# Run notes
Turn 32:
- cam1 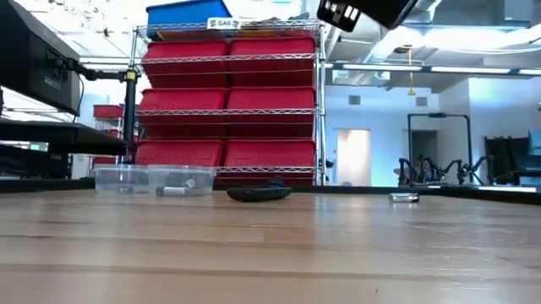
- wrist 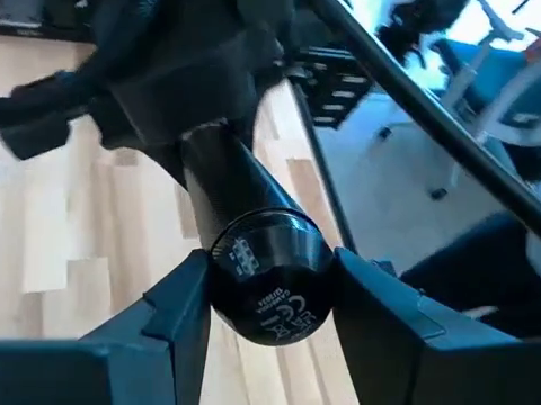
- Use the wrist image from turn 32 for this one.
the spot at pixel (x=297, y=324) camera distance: 95 mm
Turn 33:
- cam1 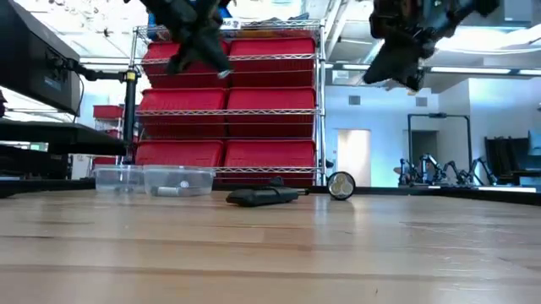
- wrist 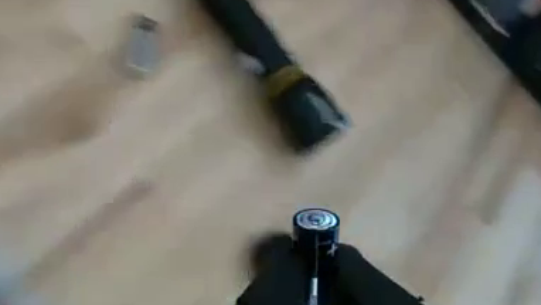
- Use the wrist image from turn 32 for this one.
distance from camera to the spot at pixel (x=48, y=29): 479 mm
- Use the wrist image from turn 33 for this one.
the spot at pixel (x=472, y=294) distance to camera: 421 mm
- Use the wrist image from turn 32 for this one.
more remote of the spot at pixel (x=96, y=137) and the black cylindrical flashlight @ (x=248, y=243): the spot at pixel (x=96, y=137)
